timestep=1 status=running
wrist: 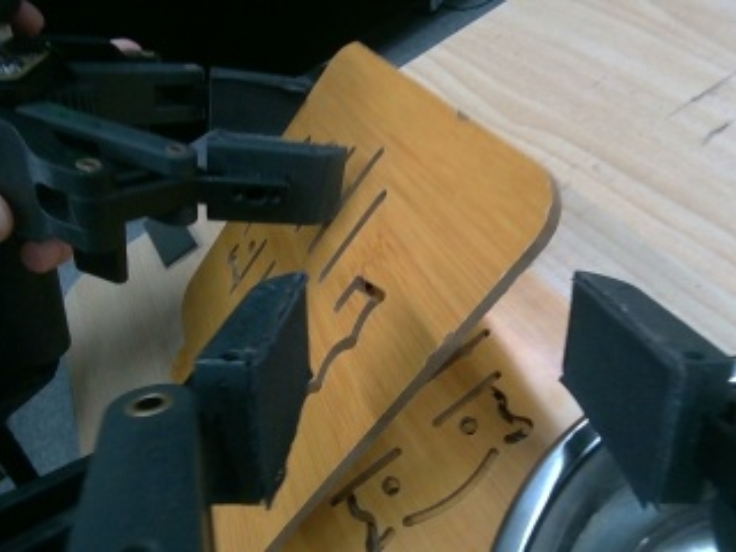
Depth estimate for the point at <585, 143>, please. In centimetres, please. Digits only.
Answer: 22.2
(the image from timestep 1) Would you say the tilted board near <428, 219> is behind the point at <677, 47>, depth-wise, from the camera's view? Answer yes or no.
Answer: no
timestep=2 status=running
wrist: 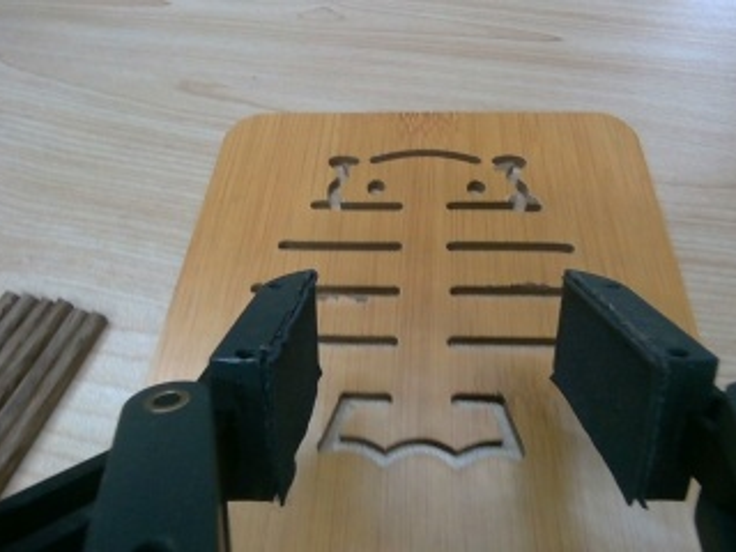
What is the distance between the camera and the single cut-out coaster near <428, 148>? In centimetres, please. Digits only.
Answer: 16.7
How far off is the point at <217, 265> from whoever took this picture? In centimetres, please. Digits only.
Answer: 15.0
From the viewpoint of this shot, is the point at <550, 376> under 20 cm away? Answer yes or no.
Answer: yes
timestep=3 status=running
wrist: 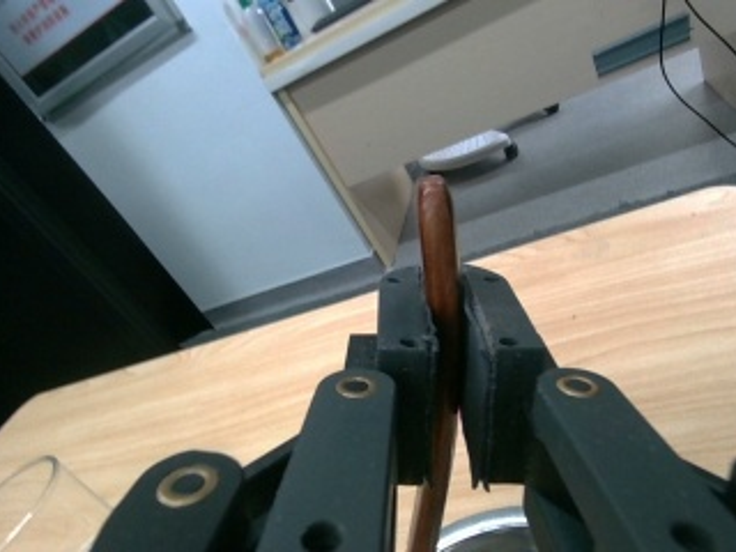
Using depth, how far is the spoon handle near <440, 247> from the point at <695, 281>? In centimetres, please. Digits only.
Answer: 24.8
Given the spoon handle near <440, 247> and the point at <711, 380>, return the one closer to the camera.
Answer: spoon handle near <440, 247>
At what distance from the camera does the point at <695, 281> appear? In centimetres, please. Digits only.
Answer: 27.0
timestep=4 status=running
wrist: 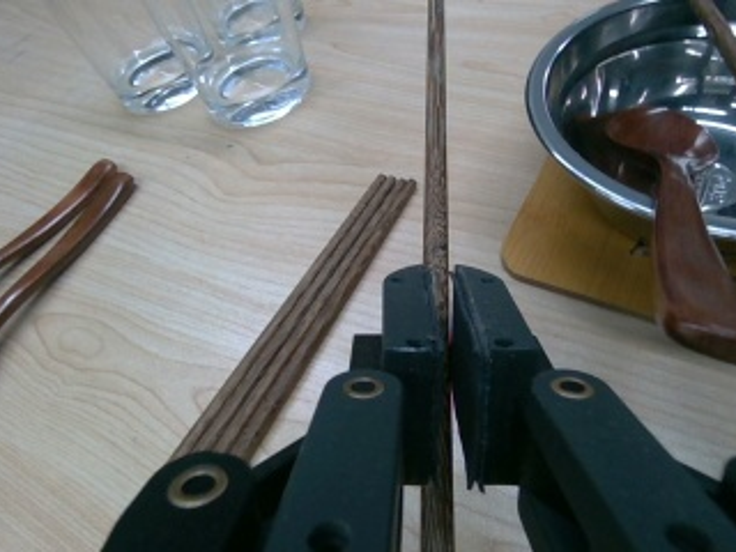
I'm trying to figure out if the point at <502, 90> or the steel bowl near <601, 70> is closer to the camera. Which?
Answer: steel bowl near <601, 70>
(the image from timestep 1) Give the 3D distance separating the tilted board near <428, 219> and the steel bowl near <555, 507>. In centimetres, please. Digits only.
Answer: 7.3
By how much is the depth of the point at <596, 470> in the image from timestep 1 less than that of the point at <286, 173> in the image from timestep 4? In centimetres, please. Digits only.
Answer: 14.7
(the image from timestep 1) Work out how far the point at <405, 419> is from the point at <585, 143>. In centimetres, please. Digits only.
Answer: 14.9
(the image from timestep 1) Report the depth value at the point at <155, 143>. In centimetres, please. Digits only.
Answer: 12.9
